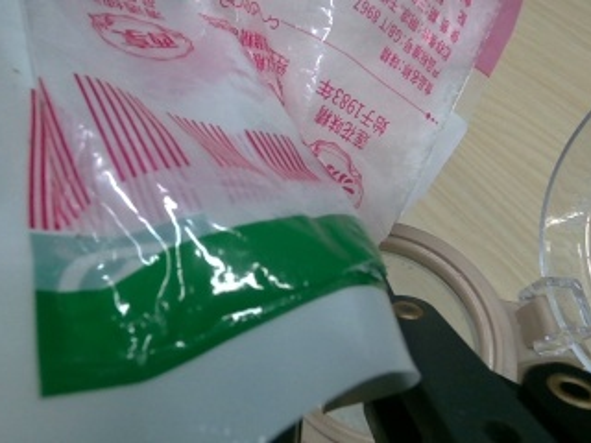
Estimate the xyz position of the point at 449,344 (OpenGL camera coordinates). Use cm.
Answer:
(2.7, -2.2, -7.2)

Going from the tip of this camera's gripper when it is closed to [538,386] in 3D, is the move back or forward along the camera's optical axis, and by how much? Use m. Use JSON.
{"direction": "back", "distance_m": 0.049}

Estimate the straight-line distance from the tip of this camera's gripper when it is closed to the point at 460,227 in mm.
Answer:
169

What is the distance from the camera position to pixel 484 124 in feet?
0.988

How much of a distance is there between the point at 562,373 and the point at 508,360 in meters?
0.055

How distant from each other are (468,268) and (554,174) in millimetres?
182

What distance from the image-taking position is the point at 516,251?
0.790 ft

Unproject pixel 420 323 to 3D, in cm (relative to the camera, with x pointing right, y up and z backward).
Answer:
(2.4, -2.0, -7.8)

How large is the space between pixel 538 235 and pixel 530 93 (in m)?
0.140

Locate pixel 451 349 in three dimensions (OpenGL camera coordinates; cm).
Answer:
(2.7, -2.2, -7.0)

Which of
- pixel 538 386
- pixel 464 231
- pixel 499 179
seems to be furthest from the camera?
pixel 499 179

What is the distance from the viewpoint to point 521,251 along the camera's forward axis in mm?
241

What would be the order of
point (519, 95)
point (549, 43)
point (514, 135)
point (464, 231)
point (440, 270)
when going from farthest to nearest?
point (549, 43)
point (519, 95)
point (514, 135)
point (464, 231)
point (440, 270)

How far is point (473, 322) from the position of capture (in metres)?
0.126

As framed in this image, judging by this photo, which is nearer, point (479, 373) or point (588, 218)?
point (479, 373)

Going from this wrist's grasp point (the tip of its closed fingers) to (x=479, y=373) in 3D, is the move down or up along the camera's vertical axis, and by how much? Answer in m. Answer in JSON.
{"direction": "down", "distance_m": 0.018}

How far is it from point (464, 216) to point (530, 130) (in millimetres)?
101

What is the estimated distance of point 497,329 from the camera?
12.2 centimetres

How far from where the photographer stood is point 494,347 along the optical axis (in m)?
0.120

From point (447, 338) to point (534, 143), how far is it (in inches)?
10.62

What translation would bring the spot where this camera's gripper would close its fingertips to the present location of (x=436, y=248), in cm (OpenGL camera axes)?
(4.3, -0.3, -2.4)

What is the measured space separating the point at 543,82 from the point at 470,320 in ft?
0.935

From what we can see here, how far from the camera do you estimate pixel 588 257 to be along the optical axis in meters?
0.238

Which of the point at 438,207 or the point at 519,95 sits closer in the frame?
the point at 438,207

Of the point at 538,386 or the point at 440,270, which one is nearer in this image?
the point at 538,386

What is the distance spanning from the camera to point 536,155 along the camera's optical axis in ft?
0.929

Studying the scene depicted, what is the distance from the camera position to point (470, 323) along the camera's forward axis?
0.127 meters
